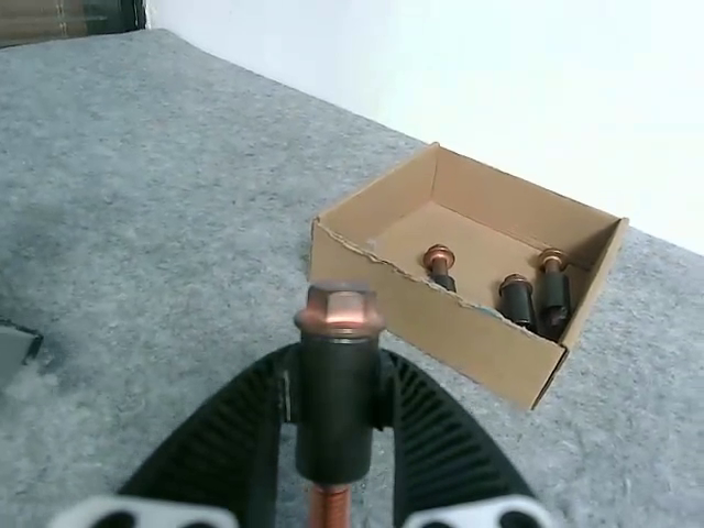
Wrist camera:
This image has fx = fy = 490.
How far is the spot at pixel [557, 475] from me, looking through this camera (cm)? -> 23.0 cm.
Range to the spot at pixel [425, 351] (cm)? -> 27.9 cm.
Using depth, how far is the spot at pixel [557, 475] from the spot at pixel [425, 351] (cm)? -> 8.8 cm.
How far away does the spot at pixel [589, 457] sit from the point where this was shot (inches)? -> 9.5 in.
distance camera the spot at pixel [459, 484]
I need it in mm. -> 83 mm.
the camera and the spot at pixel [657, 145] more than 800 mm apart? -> No.
